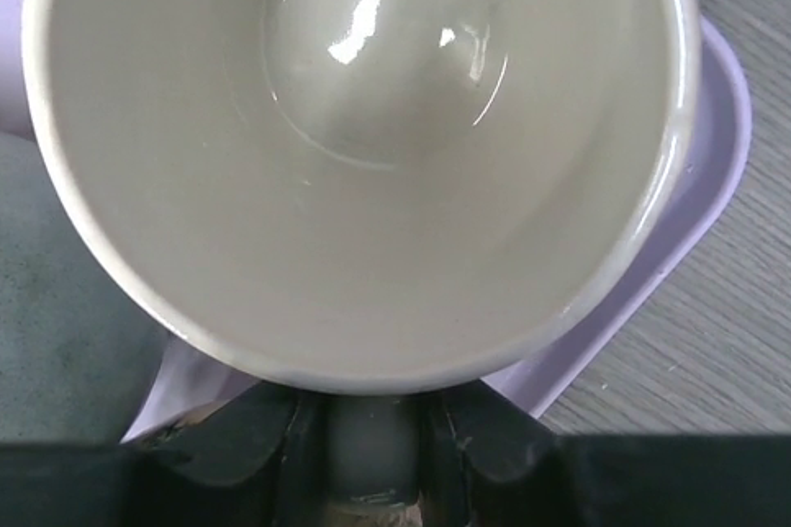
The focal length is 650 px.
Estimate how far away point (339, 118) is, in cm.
13.4
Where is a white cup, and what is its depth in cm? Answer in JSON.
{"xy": [362, 107], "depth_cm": 13.4}
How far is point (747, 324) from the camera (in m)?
0.173
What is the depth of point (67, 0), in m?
0.080
